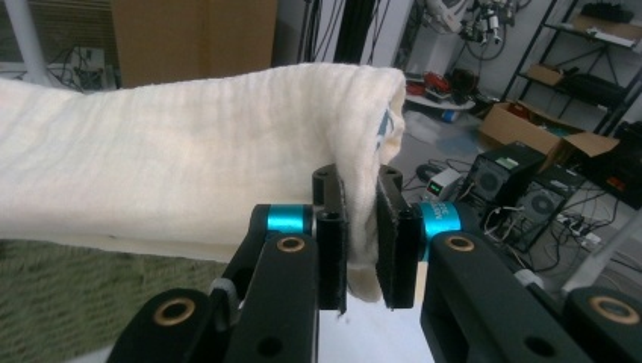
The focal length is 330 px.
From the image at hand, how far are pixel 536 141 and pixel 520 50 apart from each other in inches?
44.28

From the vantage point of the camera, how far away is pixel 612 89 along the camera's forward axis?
7.261 ft

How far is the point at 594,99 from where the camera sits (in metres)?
2.270

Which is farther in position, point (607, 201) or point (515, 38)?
point (515, 38)

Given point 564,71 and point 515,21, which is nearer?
point 564,71

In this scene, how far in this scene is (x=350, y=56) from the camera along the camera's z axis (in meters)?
1.274

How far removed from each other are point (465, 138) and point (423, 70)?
0.748 m

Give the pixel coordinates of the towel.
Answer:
(188, 159)

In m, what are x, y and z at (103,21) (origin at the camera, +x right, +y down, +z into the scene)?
(-1.399, -1.028, 2.106)

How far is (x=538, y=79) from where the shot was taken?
255.6cm

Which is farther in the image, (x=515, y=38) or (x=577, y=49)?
(x=515, y=38)

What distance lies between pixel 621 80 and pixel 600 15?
0.498 metres

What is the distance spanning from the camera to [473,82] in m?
2.986

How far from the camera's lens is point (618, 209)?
2066 millimetres

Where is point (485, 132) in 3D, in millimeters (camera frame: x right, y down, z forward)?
(1218, -360, 2425)

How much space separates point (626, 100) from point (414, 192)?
1.632 metres

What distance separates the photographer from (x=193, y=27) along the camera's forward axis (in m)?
1.583

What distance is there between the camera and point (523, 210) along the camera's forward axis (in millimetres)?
1467
